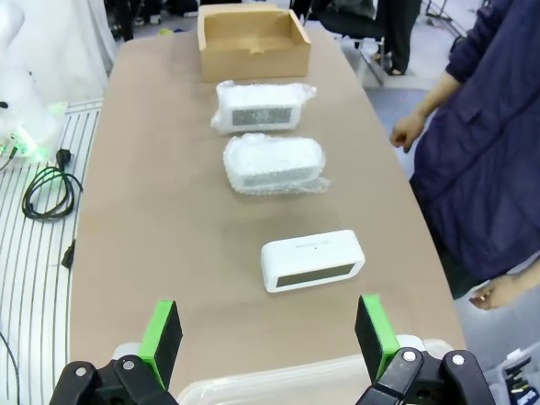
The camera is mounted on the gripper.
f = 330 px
The range from the camera to pixel (345, 162) is 61.0 centimeters.
Pixel (345, 162) lies at a distance from pixel (100, 223) of about 44.9 centimeters.
Pixel (515, 234) is at a depth of 49.0 centimeters.
In this image, pixel (470, 50) is behind pixel (100, 223) by roughly 8.1 centimeters.
The z-distance from the camera to pixel (251, 90) is 58.8 centimeters.
